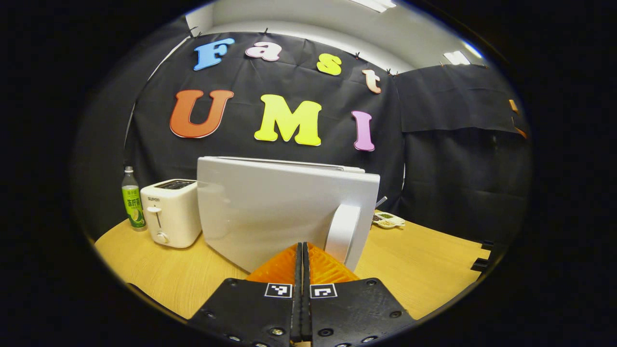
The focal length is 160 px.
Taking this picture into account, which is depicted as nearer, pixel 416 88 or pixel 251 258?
pixel 251 258

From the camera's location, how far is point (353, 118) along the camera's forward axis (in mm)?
815

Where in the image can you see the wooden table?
(158, 270)

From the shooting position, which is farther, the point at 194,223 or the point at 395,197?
the point at 395,197

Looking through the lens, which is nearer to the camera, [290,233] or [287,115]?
[290,233]

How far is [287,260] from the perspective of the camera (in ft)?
0.349

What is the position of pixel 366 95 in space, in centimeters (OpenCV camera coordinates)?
(40.3, -62.4, 85.3)

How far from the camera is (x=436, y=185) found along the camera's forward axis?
2.686 feet

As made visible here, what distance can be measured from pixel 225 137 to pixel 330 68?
81.7 centimetres

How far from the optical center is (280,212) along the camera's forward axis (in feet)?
0.548

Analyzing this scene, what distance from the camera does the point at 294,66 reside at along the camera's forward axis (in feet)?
2.238

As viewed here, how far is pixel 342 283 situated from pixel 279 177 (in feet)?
0.422

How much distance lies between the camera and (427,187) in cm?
84.5

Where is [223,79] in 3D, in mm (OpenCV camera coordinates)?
(-415, -550, 542)

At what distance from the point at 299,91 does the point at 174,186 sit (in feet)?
2.461

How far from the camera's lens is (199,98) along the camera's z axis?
0.503 metres

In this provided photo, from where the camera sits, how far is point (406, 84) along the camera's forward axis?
83.4 centimetres

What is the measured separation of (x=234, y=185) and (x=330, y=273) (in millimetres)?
166
